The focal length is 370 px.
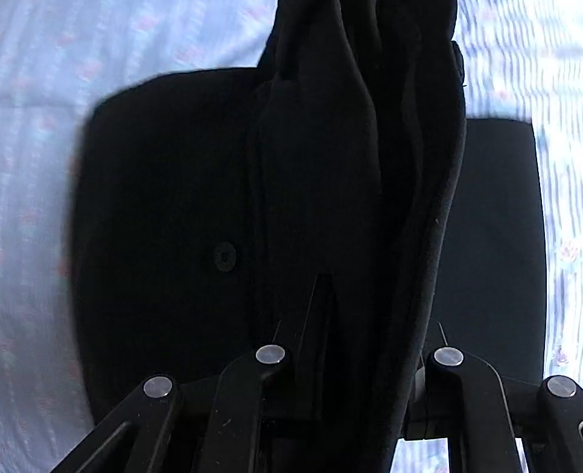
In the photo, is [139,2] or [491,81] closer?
[491,81]

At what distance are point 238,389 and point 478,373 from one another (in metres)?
0.051

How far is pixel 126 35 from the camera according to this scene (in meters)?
0.299

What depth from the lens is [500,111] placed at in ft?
0.828

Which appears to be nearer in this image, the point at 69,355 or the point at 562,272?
the point at 562,272

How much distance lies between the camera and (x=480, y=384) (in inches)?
2.62

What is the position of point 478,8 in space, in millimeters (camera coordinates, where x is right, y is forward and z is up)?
(163, 258, 207)

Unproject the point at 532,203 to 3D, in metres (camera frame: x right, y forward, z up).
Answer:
(0.184, 0.243, 0.022)

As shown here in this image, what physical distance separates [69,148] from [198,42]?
0.155 m

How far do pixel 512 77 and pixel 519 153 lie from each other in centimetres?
7.0

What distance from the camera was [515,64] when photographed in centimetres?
25.2

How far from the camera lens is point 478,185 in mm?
249

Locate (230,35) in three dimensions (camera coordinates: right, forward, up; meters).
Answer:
(-0.059, 0.284, 0.169)

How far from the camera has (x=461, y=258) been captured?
24.7cm

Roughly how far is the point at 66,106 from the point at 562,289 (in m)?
0.477

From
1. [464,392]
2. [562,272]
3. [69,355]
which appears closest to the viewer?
[464,392]

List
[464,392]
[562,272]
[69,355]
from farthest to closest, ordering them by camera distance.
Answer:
[69,355], [562,272], [464,392]

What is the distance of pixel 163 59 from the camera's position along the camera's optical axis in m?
0.291

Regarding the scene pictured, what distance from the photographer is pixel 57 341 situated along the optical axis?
0.945ft

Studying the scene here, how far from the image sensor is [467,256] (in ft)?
0.810

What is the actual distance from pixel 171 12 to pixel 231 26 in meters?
0.070

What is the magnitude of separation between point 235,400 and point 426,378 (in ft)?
0.144

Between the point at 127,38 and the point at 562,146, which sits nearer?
the point at 562,146
